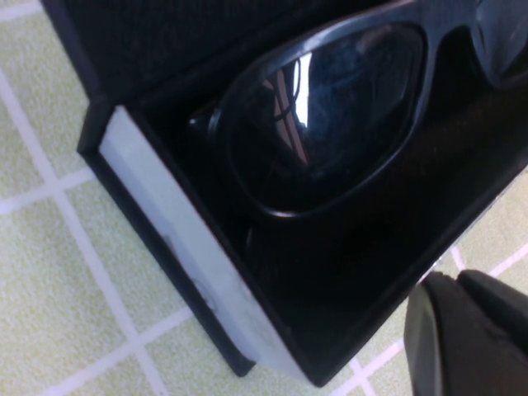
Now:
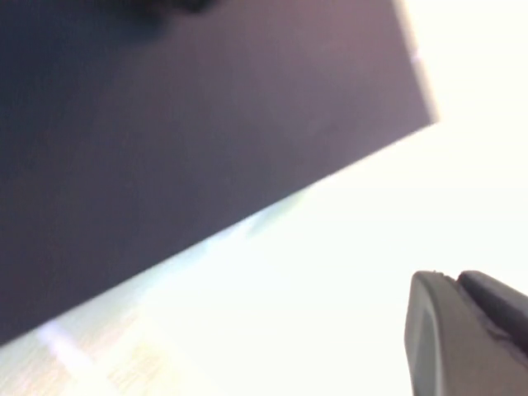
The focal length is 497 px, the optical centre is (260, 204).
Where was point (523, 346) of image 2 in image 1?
on the gripper
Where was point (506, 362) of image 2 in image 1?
on the gripper
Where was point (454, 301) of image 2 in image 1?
on the gripper
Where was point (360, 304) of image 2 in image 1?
out of view
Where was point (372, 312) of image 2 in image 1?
out of view
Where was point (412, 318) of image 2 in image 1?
on the gripper
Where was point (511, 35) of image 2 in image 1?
out of view
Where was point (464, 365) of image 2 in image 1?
on the gripper
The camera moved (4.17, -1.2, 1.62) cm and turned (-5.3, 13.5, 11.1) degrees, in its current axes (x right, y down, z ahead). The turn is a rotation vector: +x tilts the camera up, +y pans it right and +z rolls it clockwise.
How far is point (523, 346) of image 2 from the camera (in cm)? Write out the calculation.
In image 1: it moves with the camera, so can't triangulate
Depth by eye ≈ 8.1 cm
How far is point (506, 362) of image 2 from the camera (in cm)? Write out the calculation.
In image 1: it moves with the camera, so can't triangulate
Depth by eye ≈ 7.5 cm
